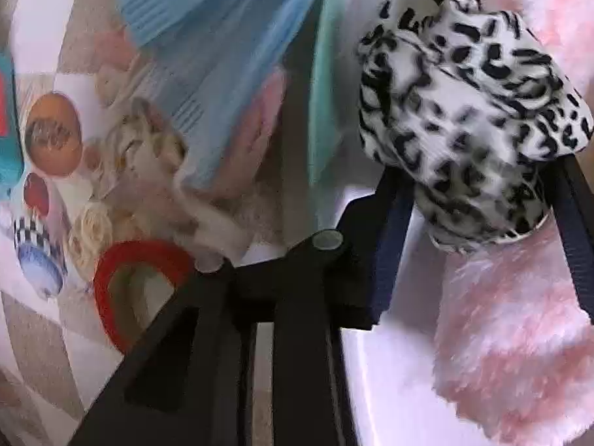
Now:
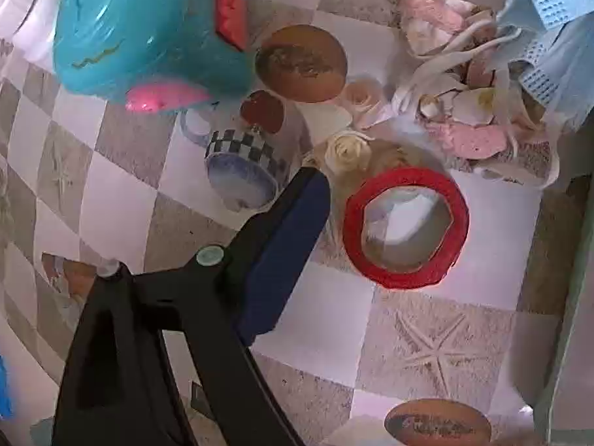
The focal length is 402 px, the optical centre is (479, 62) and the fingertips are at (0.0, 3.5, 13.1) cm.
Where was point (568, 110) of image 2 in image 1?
[198, 156]
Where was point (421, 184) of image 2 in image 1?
[139, 259]
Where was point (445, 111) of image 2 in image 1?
[131, 169]
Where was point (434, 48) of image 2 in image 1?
[114, 94]
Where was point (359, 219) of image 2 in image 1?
[108, 302]
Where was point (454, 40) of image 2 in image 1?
[126, 81]
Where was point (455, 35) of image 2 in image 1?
[126, 74]
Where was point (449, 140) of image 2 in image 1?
[148, 203]
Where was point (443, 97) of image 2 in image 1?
[127, 153]
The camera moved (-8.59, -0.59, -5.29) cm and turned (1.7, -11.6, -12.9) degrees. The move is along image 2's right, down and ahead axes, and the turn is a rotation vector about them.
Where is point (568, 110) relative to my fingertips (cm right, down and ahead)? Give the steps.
In image 1: (198, 156)
Lens distortion: too large to triangulate
Depth by eye ≈ 13.9 cm
Right of the camera = (x - centre x) · depth / focal length = (568 - 479) · 13.9 / 402 = 3.1 cm
Down from the camera = (y - centre y) · depth / focal length = (110 - 62) · 13.9 / 402 = 1.7 cm
From the fingertips = (right, down, depth) - fingertips = (3.1, 1.7, 13.9) - (0.0, 3.5, 13.1) = (3.1, -1.8, 0.8) cm
If I closed now, would that point be between the fingertips? maybe
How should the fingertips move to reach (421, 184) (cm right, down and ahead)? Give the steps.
In image 1: (139, 259)
Lens distortion: too large to triangulate
Depth by eye ≈ 16.4 cm
Right of the camera ≈ -2.5 cm
Down from the camera ≈ 5.2 cm
From the fingertips = (right, down, depth) - fingertips = (-2.5, 5.2, 16.4) - (0.0, 3.5, 13.1) = (-2.5, 1.7, 3.3) cm
If I closed now, would that point be between the fingertips? no
